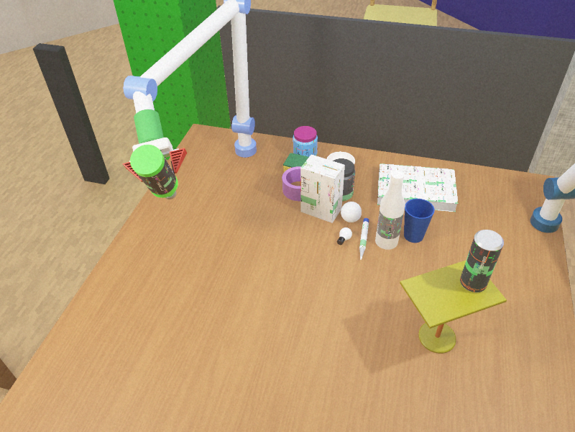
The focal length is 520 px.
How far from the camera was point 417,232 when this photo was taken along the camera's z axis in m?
1.336

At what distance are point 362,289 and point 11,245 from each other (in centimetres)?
196.2

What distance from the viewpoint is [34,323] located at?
2.189 m

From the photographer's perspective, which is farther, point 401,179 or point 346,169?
point 346,169

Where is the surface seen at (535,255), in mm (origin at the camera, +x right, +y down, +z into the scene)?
(636, 102, 1331)

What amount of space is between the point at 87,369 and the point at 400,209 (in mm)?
805

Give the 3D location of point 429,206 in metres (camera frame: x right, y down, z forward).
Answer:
(0.366, -0.025, 1.335)

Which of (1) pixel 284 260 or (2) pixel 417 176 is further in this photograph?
(2) pixel 417 176

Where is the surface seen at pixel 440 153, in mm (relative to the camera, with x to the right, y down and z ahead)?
(591, -241, 2006)

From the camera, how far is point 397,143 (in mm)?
2026

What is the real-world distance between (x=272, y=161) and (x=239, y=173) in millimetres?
113

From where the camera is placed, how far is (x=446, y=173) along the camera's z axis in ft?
4.988

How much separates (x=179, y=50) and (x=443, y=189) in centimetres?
80.6

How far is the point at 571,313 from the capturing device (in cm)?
120.5

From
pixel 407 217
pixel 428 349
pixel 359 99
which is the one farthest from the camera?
pixel 359 99

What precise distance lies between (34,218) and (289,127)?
1.450m

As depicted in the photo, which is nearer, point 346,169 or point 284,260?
point 284,260

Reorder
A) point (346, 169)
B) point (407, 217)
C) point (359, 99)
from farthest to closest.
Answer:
point (359, 99) > point (346, 169) > point (407, 217)

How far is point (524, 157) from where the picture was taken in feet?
6.294

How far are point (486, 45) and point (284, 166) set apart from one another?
2.542ft

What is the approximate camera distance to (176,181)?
3.733ft

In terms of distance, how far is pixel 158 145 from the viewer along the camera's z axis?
1113mm

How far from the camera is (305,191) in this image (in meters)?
1.400
